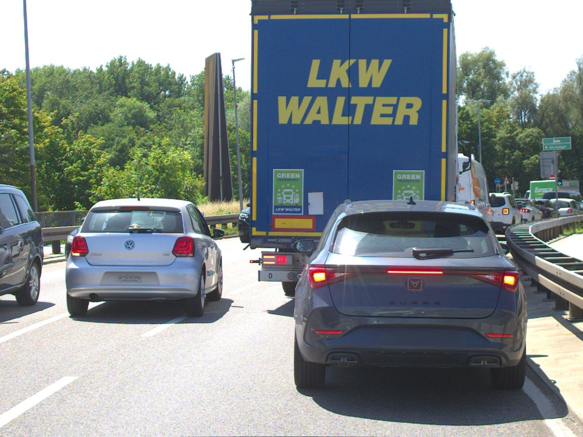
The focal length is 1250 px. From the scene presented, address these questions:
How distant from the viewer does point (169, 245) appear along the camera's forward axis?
14682 mm

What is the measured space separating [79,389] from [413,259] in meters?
2.78

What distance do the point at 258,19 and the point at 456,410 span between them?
849 cm

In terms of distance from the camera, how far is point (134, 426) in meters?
8.10

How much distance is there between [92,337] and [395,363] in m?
5.09

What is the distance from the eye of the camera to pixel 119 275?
14.6 m

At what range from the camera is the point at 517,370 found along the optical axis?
8919mm

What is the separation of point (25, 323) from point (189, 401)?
18.4ft

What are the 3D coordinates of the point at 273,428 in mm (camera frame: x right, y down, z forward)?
(-113, 1326, 7935)

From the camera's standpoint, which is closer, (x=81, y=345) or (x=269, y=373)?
(x=269, y=373)

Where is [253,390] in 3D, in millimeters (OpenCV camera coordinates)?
(-286, 1299, 9484)

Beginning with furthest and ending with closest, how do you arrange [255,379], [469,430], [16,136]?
[16,136] > [255,379] > [469,430]

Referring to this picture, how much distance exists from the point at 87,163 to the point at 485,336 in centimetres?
4266

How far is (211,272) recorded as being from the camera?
1537cm

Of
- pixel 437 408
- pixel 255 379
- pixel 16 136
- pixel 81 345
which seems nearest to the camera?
pixel 437 408

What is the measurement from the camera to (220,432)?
791 cm

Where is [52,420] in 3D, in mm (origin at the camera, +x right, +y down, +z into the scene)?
(-1592, 1338, 8305)

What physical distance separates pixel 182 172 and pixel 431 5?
111 feet

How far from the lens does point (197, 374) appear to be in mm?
10385

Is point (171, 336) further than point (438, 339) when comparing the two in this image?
Yes

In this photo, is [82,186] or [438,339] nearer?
[438,339]

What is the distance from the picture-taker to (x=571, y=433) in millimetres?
7820

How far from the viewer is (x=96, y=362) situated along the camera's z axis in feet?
35.9
